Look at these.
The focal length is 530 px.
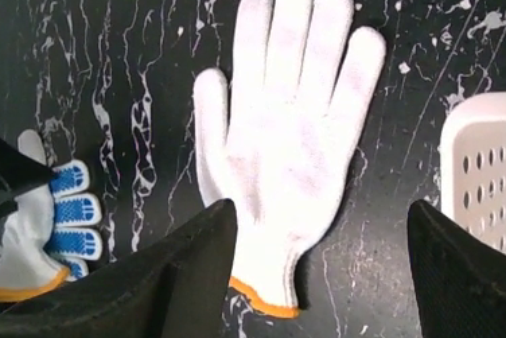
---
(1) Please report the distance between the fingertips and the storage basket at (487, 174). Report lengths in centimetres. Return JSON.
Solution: {"answer_cm": 11.5}
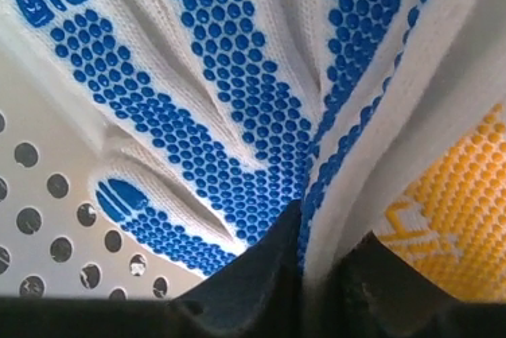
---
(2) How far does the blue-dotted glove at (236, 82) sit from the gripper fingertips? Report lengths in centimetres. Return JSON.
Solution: {"answer_cm": 4.4}
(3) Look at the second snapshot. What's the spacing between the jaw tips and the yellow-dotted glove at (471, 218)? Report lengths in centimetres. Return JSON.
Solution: {"answer_cm": 4.4}
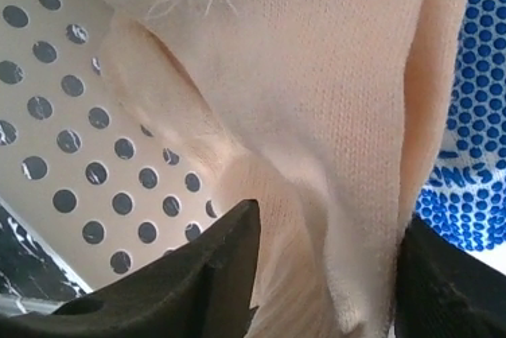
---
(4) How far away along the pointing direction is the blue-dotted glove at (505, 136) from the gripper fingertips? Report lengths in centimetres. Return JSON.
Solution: {"answer_cm": 1.2}
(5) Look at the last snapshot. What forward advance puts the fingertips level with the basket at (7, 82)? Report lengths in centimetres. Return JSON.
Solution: {"answer_cm": 4.7}
